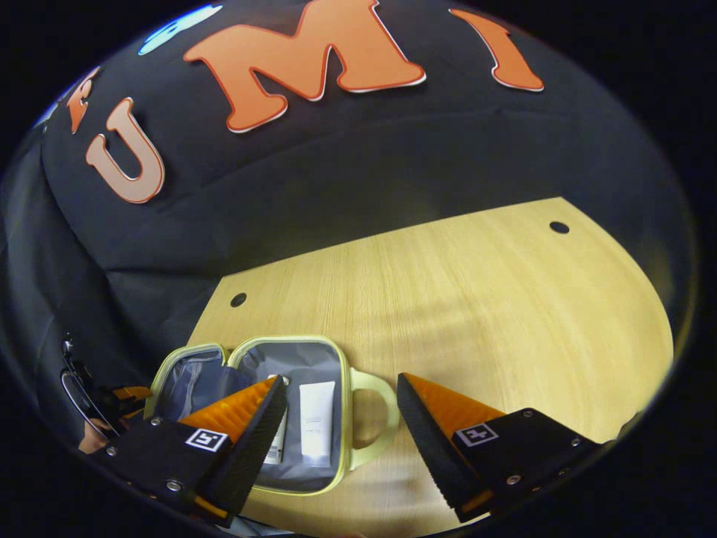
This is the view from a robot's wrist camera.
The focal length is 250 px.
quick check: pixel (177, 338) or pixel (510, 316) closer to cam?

Pixel (510, 316)

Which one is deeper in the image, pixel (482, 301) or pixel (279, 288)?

Pixel (279, 288)

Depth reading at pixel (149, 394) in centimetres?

28 cm

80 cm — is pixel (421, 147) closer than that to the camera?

Yes

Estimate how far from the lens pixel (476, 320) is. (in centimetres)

36 cm

